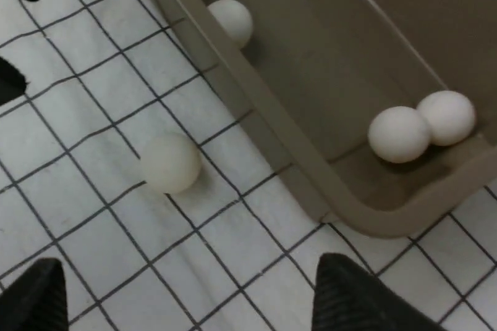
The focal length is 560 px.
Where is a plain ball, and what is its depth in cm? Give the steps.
Position in the image: (399, 133)
Opposite edges: (378, 155), (420, 114)
Span in pixels = sqrt((420 - 378)**2 + (155 - 114)**2) = 59 px
Actual span ~ 3.9 cm
Distance = focal length * actual span / span in pixels = 560 * 3.9 / 59 = 37.0 cm
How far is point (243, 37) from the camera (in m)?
0.408
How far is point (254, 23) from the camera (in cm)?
44.6
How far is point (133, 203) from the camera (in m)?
0.370
